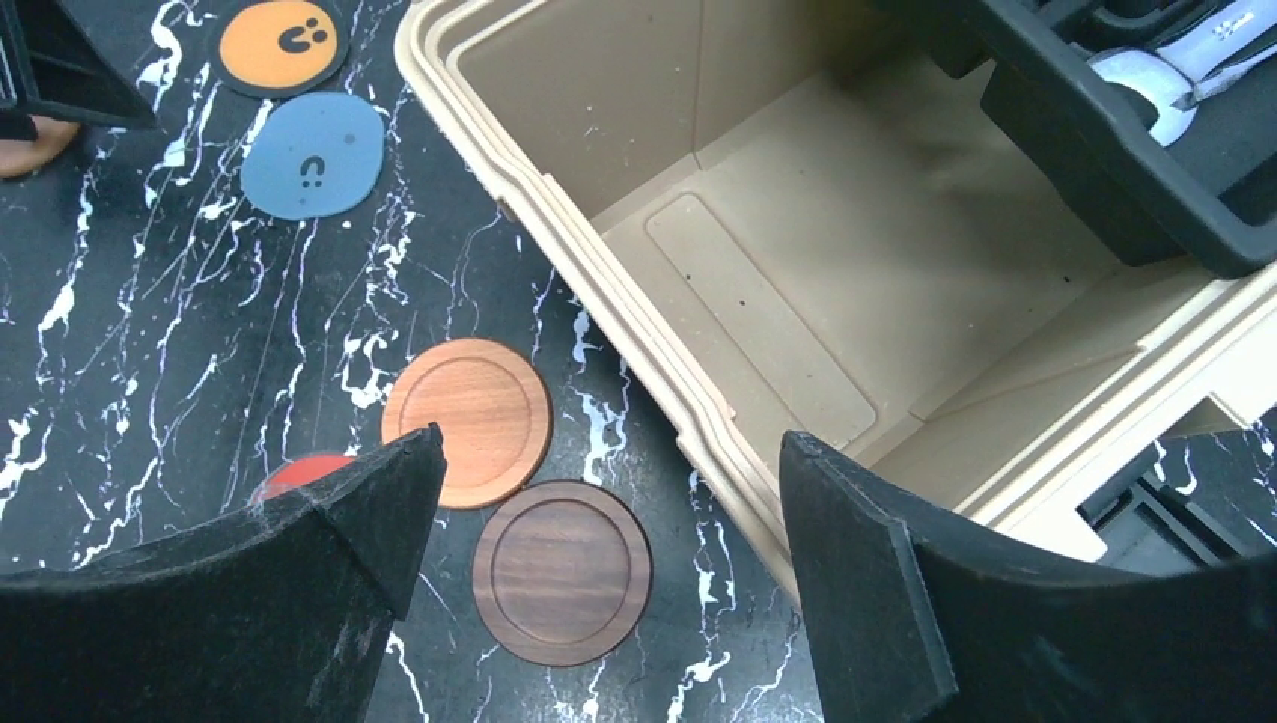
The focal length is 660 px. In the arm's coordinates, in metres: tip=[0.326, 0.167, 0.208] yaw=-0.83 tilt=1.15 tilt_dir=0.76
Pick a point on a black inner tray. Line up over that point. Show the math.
Black inner tray: at (1145, 166)
Spot straight below the gripper: (644, 505)
Gap right in the image ≈ 0.153 m
Gap up in the image ≈ 0.080 m
Image right, in the arm's axes = (cos(yaw), sin(yaw)) = (cos(-0.83), sin(-0.83)) = (0.675, -0.738)
Image up, in the arm's axes = (-sin(yaw), cos(yaw)) = (0.738, 0.675)
Move = gap right × image right + gap up × image up = 0.153 × (0.675, -0.738) + 0.080 × (0.738, 0.675) = (0.162, -0.059) m
New position = tip + move = (0.326, 0.167) + (0.162, -0.059) = (0.488, 0.108) m
Distance to move = √(0.162² + (-0.059)²) = 0.172 m
Lined up to begin with (within 0.02 m)? 0.172 ≥ 0.02, so no
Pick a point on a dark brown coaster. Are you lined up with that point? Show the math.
Dark brown coaster: at (560, 573)
Spot straight below the gripper: (644, 505)
Gap right in the image ≈ -0.042 m
Gap up in the image ≈ -0.032 m
Image right, in the arm's axes = (cos(yaw), sin(yaw)) = (cos(-0.83), sin(-0.83)) = (0.675, -0.738)
Image up, in the arm's axes = (-sin(yaw), cos(yaw)) = (0.738, 0.675)
Move = gap right × image right + gap up × image up = -0.042 × (0.675, -0.738) + (-0.032) × (0.738, 0.675) = (-0.052, 0.009) m
New position = tip + move = (0.326, 0.167) + (-0.052, 0.009) = (0.274, 0.176) m
Distance to move = √((-0.052)² + 0.009²) = 0.053 m
Lined up (within 0.02 m)? 0.053 ≥ 0.02, so no
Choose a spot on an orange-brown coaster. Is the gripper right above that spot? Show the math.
Orange-brown coaster: at (467, 422)
Spot straight below the gripper: (644, 505)
Gap right in the image ≈ -0.092 m
Gap up in the image ≈ 0.043 m
Image right, in the arm's axes = (cos(yaw), sin(yaw)) = (cos(-0.83), sin(-0.83)) = (0.675, -0.738)
Image up, in the arm's axes = (-sin(yaw), cos(yaw)) = (0.738, 0.675)
Move = gap right × image right + gap up × image up = -0.092 × (0.675, -0.738) + 0.043 × (0.738, 0.675) = (-0.030, 0.097) m
New position = tip + move = (0.326, 0.167) + (-0.030, 0.097) = (0.296, 0.264) m
Distance to move = √((-0.030)² + 0.097²) = 0.102 m
Lined up (within 0.02 m)? 0.102 ≥ 0.02, so no
